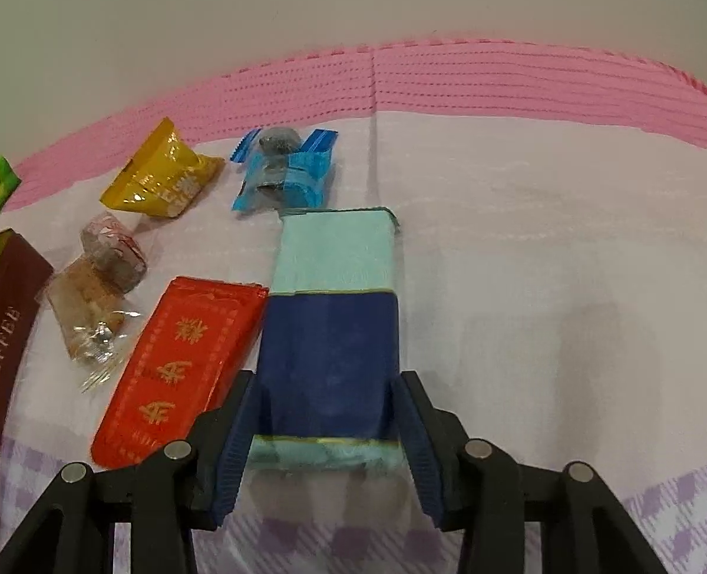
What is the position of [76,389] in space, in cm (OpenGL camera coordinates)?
(-14.9, -5.6, -14.9)

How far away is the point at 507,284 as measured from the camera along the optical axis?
0.15m

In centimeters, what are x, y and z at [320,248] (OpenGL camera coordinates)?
(-1.5, 1.7, -16.0)

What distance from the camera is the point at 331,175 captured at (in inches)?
8.17

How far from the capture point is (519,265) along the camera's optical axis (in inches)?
6.14

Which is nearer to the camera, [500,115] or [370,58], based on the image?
[500,115]

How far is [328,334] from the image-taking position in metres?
0.14

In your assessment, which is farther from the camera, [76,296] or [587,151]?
[587,151]

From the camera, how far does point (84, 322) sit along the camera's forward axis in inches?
6.15

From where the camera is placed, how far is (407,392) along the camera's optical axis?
0.10m

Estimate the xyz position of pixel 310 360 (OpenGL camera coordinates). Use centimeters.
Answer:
(-1.6, -2.7, -13.1)

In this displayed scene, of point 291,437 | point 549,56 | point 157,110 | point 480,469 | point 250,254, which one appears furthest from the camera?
point 157,110

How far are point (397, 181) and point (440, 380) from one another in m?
0.11

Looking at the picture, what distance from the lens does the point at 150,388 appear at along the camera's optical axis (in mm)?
134

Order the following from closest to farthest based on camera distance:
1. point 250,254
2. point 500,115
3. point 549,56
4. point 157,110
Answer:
point 250,254
point 500,115
point 549,56
point 157,110

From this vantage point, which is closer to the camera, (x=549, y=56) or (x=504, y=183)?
(x=504, y=183)

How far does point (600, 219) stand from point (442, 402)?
136mm

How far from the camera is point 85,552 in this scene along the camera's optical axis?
0.04 meters

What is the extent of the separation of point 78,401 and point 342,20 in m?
0.39

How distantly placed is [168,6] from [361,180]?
1.022ft

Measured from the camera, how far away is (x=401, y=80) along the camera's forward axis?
0.27 meters

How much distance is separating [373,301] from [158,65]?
389 mm

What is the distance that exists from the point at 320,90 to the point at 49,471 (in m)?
0.34
